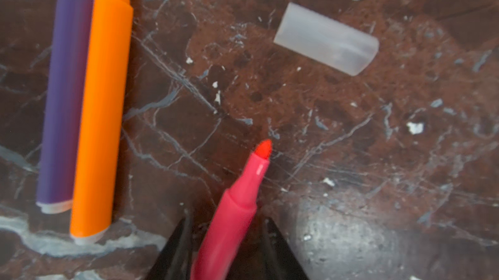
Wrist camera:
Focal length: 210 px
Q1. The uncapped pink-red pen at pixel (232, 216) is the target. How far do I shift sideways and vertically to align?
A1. right by 3 mm, up by 16 mm

